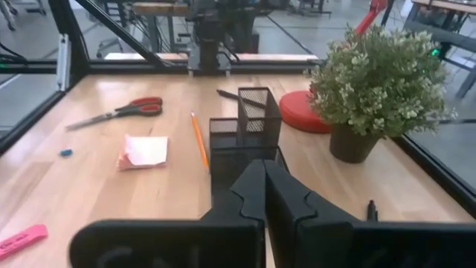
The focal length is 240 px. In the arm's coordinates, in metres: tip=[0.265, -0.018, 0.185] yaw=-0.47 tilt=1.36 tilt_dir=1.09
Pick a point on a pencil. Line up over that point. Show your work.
Pencil: at (194, 118)
Where the gripper would land: below the image
Offset right in the image ≈ -0.094 m
Offset up in the image ≈ 0.359 m
Image right, in the arm's axes = (cos(yaw), sin(yaw)) = (cos(-0.47), sin(-0.47)) = (0.892, -0.453)
Image up, in the arm's axes = (-sin(yaw), cos(yaw)) = (0.453, 0.892)
Move = offset right × image right + offset up × image up = -0.094 × (0.892, -0.453) + 0.359 × (0.453, 0.892) = (0.079, 0.363) m
Target = tip + move = (0.265, -0.018) + (0.079, 0.363) = (0.344, 0.345) m
Length of the move = √(0.079² + 0.363²) = 0.371 m
Lined up before the move (within 0.02 m)? 0.371 ≥ 0.02, so no
